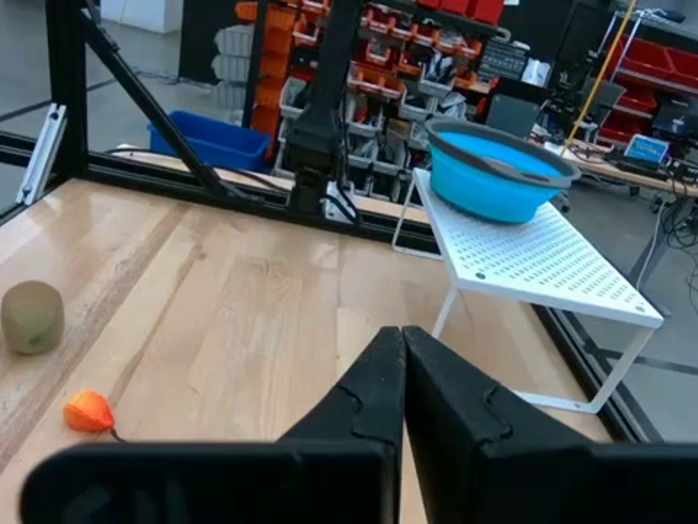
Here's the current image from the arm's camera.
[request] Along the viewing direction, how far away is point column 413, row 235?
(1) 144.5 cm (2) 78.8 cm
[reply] 2
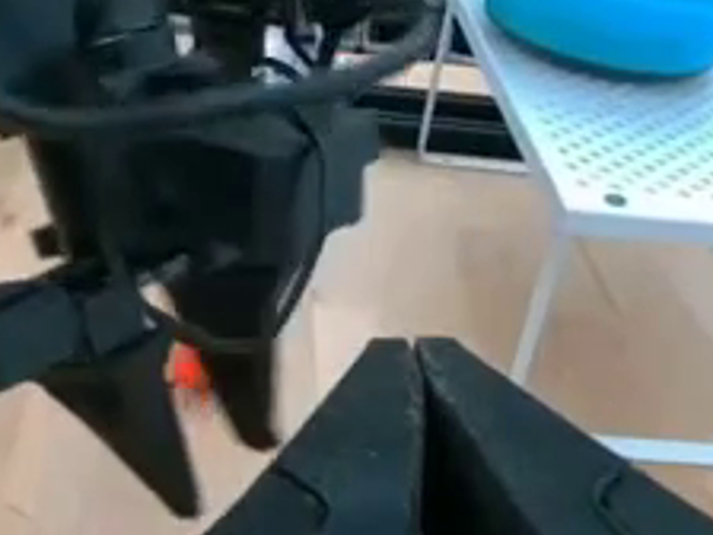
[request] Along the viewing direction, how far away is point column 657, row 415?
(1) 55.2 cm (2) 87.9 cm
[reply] 1
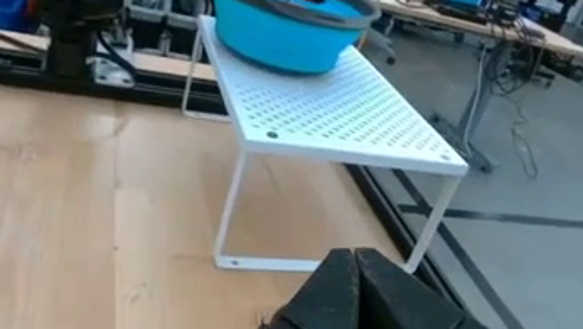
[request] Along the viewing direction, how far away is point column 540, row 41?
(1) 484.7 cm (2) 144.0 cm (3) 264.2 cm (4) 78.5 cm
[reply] 3
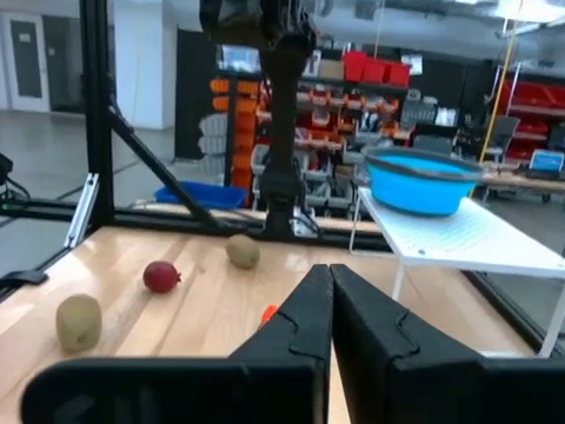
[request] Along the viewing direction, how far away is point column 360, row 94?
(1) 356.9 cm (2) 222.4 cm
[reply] 2
